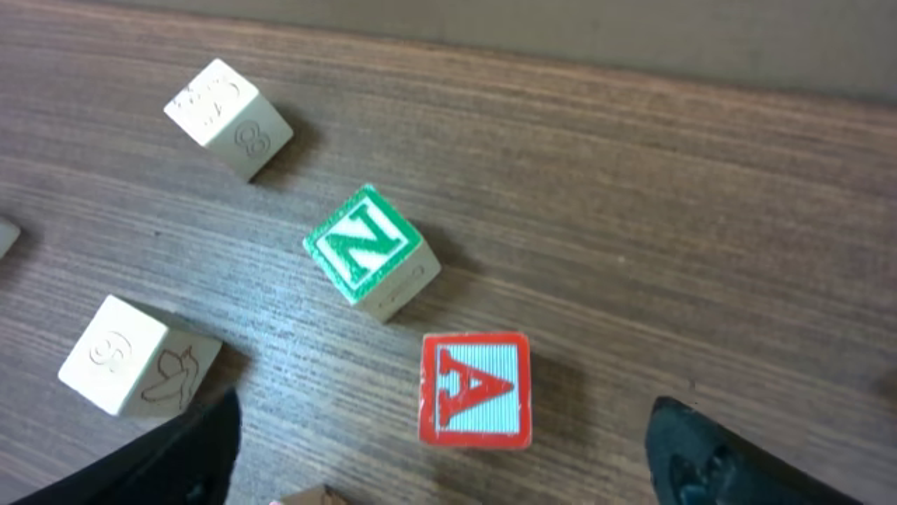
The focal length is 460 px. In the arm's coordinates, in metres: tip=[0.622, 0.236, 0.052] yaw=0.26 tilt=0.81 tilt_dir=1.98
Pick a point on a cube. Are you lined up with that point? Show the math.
Cube: at (477, 389)
Going straight down, the gripper lands at: (458, 419)
Offset right in the picture: about 0.005 m
Offset up in the picture: about 0.008 m
Picture right, in the arm's axes = (cos(yaw), sin(yaw)) = (cos(0.26), sin(0.26)) = (0.966, 0.257)
Picture up, in the arm's axes = (-sin(yaw), cos(yaw)) = (-0.257, 0.966)
Move = offset right * picture right + offset up * picture up = 0.005 * (0.966, 0.257) + 0.008 * (-0.257, 0.966) = (0.003, 0.009) m
Target = tip + move = (0.622, 0.236) + (0.003, 0.009) = (0.625, 0.245) m
Distance to move = sqrt(0.003^2 + 0.009^2) = 0.009 m
Lined up (within 0.02 m)? 0.009 < 0.02, so yes
